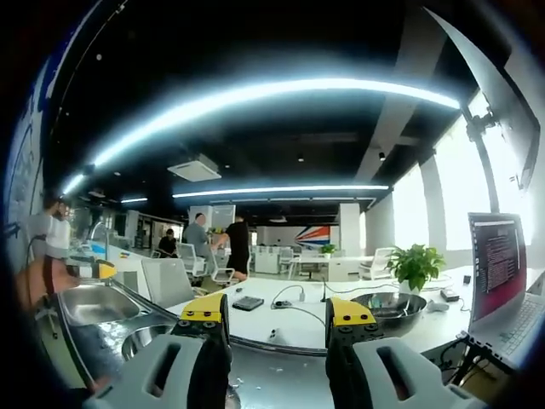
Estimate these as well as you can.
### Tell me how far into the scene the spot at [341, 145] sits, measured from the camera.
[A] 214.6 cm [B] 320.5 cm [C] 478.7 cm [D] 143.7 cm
[B] 320.5 cm

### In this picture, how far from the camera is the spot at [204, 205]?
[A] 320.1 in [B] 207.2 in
[B] 207.2 in

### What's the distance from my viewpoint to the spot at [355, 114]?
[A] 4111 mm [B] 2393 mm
[B] 2393 mm

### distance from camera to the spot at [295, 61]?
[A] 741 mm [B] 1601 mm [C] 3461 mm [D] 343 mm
[B] 1601 mm

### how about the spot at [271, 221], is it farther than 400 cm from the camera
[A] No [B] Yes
[B] Yes

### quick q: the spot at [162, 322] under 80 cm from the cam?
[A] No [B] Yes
[B] Yes

